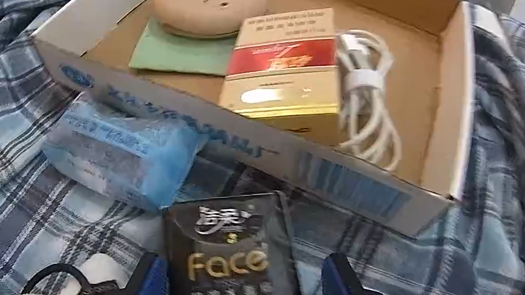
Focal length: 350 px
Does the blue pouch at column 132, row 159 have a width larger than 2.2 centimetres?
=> Yes.
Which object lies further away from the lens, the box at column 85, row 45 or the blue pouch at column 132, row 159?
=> The box.
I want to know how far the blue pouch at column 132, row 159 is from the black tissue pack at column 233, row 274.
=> About 6 centimetres.
